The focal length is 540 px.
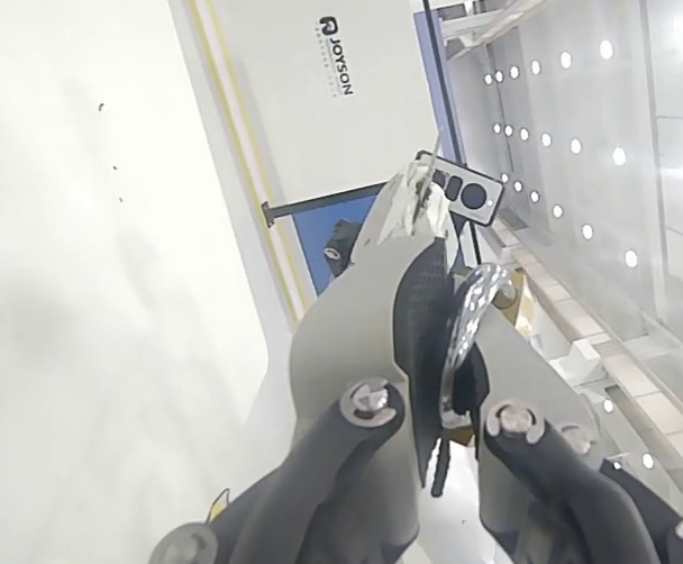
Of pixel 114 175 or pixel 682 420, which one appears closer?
pixel 114 175

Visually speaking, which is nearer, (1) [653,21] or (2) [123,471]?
(2) [123,471]

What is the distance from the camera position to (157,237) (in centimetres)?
48.1

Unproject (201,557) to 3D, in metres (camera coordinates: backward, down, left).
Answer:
(-0.077, 0.038, 0.019)

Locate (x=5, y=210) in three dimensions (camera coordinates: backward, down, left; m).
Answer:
(-0.311, -0.036, 0.170)

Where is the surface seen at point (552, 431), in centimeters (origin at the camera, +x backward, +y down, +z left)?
(-8.4, 2.5, -3.4)

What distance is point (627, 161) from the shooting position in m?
6.619

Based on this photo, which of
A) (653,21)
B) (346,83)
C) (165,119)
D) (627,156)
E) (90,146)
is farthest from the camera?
(627,156)

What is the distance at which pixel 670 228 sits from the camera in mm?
6221

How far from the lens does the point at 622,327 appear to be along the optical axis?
7068 mm

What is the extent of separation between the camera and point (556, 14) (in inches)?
285.20

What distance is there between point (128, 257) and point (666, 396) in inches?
301.09

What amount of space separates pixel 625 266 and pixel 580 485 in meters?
8.108

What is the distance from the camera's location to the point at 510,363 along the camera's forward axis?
0.103m

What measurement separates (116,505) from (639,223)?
24.992 ft

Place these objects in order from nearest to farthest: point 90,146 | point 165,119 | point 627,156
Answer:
point 90,146 → point 165,119 → point 627,156

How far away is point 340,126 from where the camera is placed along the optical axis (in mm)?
2815

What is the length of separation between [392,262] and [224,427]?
45.4 cm

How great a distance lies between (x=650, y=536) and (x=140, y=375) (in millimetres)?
387

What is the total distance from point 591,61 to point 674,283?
329.2cm

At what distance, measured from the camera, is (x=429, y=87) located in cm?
271.4

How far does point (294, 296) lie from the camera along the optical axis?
327.8cm
